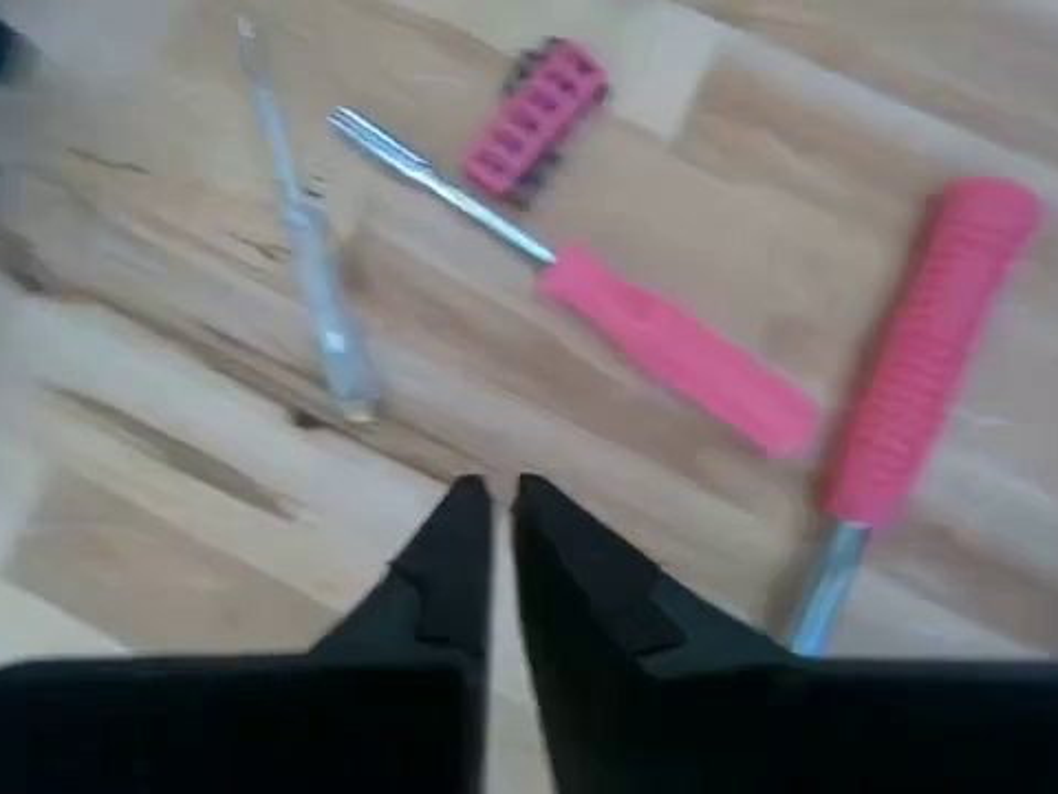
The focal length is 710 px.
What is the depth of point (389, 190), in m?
0.227
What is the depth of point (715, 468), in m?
0.219
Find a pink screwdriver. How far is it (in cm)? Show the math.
Location: (986, 223)
Edge pixels: (789, 629), (1004, 182)
Size in pixels = √((1004 - 789)² + (629 - 182)²) = 496 px
Actual size ≈ 14.4 cm
Distance = focal length × actual size / size in pixels = 710 × 14.4 / 496 = 20.6 cm
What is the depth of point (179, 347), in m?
0.232
